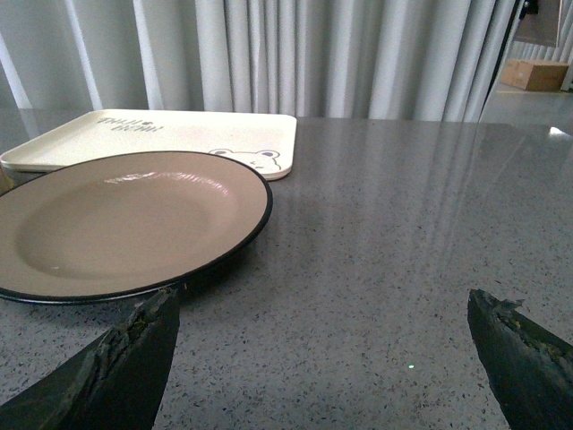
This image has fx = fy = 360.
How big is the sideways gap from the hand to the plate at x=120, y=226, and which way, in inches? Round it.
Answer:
Approximately 6in left.
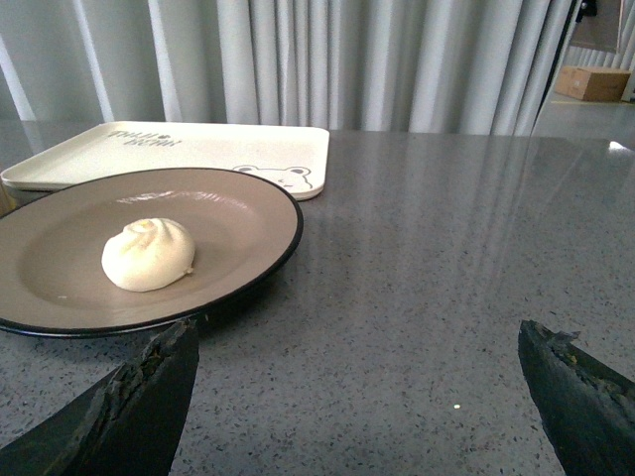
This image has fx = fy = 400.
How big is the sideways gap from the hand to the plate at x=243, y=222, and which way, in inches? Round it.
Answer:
Approximately 3in left.
